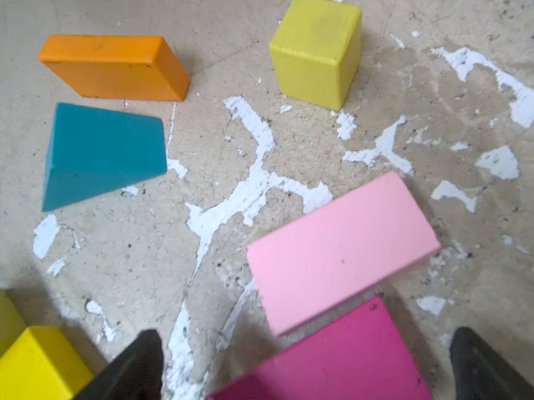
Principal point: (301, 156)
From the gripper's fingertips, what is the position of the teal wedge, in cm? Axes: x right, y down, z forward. -8.2, -5.5, 4.0
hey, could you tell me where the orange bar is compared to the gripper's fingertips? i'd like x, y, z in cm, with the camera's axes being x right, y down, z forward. -8.0, -8.9, 4.8
